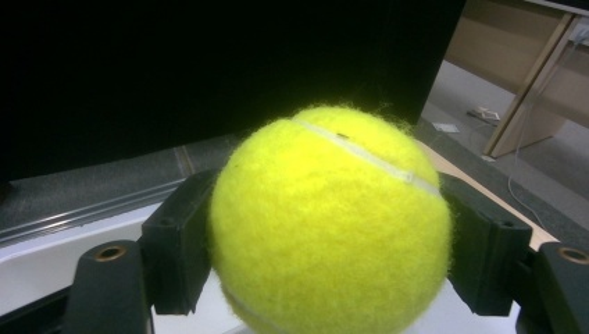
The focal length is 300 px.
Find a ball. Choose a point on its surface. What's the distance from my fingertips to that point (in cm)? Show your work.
Where the fingertips would meet: pixel (317, 184), depth ≈ 11.2 cm
Ball: pixel (331, 223), depth ≈ 6.7 cm
Forward = object depth − fingertip depth = 6.7 − 11.2 = -4.5 cm
Right of the fingertips ≈ -0.1 cm
Down from the fingertips ≈ 0.6 cm
Straight-line distance = √(forward² + right² + down²) = √((-4.5)² + (-0.1)² + 0.6²) = 4.5 cm
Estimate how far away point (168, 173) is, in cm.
132.6
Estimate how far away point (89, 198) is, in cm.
119.4
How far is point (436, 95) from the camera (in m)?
2.034
